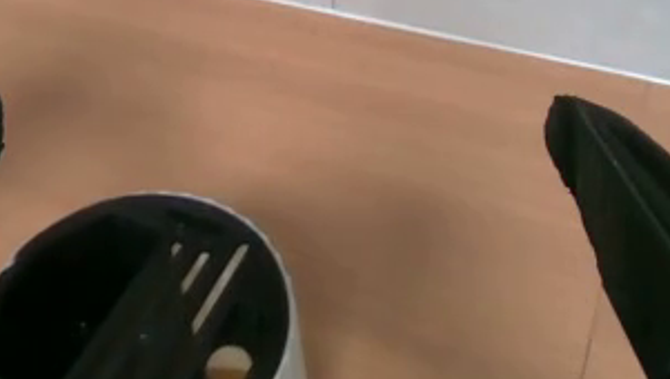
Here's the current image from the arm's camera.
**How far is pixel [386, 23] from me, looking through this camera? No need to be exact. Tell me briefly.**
Pixel [386, 23] is at a depth of 83 centimetres.

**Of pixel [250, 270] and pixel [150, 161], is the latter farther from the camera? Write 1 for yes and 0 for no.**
1

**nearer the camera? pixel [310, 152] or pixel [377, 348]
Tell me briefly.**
Of the two, pixel [310, 152] and pixel [377, 348], the one nearest the camera is pixel [377, 348].

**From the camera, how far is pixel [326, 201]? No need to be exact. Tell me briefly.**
In camera coordinates, pixel [326, 201] has a depth of 65 centimetres.

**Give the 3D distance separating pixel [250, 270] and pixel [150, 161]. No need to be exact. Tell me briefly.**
Pixel [250, 270] and pixel [150, 161] are 40 centimetres apart.

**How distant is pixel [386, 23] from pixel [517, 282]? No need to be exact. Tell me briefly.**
distance from pixel [517, 282] to pixel [386, 23] is roughly 36 centimetres

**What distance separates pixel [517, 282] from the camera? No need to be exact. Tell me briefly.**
Measured from the camera, pixel [517, 282] is 60 centimetres away.

